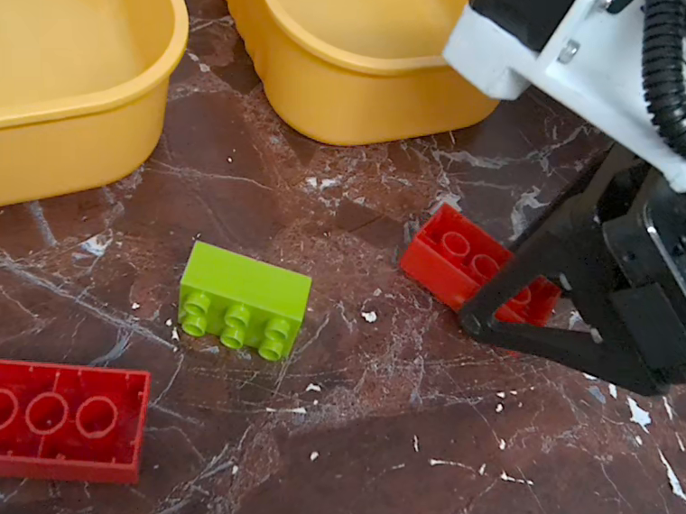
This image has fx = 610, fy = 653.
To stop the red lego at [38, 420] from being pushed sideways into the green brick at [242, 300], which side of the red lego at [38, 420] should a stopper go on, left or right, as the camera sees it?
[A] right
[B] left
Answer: A
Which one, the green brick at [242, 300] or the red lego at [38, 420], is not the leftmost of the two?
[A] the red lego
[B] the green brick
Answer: B
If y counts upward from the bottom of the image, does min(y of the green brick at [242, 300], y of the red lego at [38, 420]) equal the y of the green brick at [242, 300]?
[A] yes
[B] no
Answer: B
